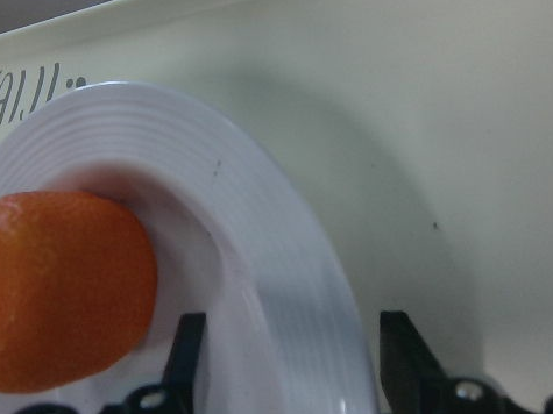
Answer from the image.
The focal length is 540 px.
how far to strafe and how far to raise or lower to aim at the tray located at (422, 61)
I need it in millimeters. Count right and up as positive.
(44, 84)
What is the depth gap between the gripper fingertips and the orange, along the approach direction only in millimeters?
19
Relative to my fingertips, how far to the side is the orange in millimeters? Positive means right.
-80
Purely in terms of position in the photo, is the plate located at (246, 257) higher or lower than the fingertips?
Higher.
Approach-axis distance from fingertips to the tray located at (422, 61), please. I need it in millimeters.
29
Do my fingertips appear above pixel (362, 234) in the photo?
No.
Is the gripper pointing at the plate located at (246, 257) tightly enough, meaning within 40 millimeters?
Yes.
